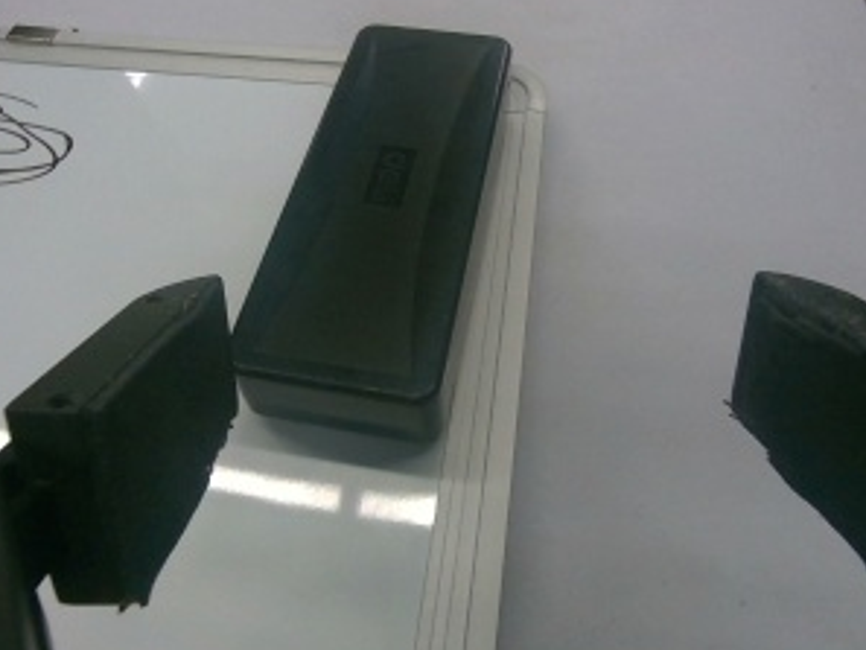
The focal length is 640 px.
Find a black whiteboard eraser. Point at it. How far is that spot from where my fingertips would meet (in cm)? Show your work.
Where the fingertips would meet: pixel (489, 363), depth: about 11.2 cm
Black whiteboard eraser: pixel (351, 307), depth: about 14.7 cm
Ahead = object depth - fingertip depth = 14.7 - 11.2 = 3.5 cm
Right of the fingertips: about -2.9 cm
Down from the fingertips: about -1.0 cm
Total distance = sqrt(ahead^2 + right^2 + down^2) = sqrt(3.5^2 + (-2.9)^2 + (-1.0)^2) = 4.7 cm
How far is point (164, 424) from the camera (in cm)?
7.8
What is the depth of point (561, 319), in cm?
18.5
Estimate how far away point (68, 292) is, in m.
0.187
